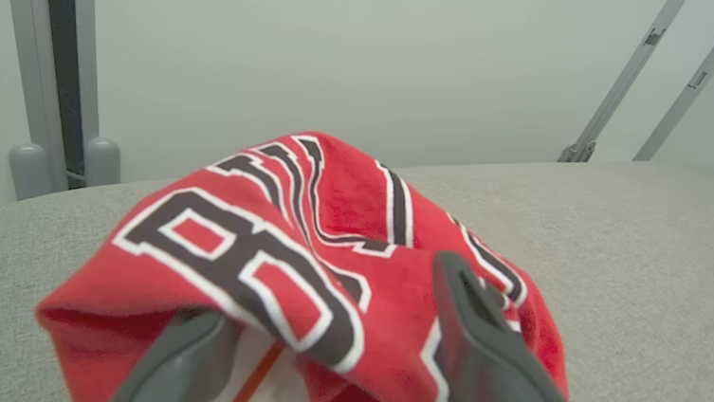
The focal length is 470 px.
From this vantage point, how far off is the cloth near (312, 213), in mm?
132 millimetres
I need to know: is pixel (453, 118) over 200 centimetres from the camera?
nope
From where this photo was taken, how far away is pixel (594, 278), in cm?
37.8 centimetres
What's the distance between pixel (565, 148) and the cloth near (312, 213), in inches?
45.1 inches
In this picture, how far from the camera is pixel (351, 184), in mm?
150 millimetres
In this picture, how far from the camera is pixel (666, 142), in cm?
105.3 centimetres
